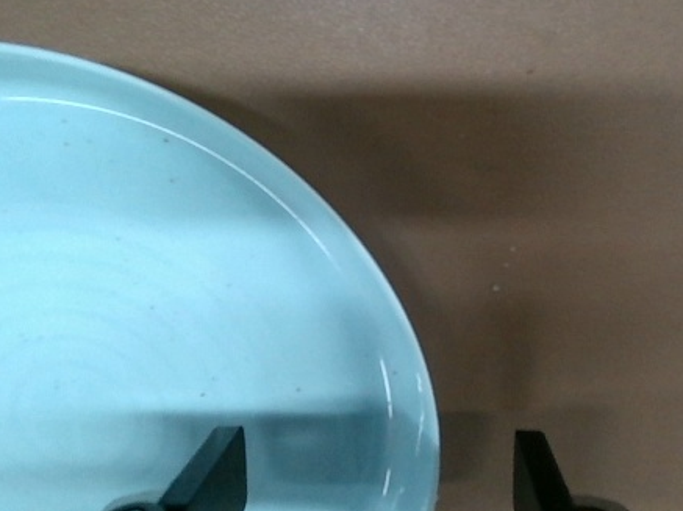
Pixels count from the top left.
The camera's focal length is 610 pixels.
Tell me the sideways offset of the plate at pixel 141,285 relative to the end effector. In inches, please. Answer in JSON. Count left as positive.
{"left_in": 2.2}

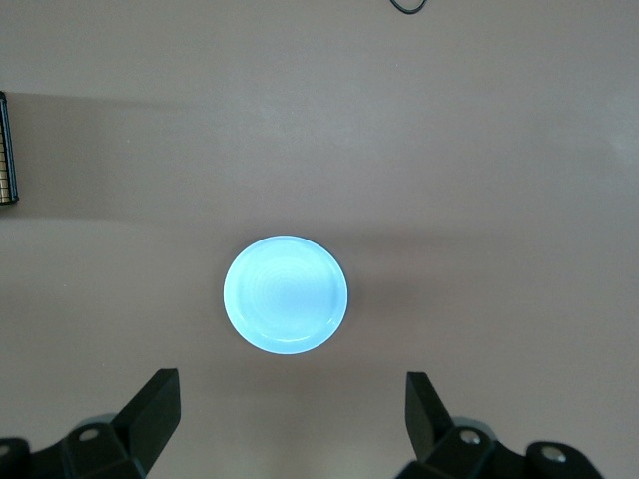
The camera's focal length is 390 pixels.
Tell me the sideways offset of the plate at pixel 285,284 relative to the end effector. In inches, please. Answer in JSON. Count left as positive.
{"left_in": 1.6}

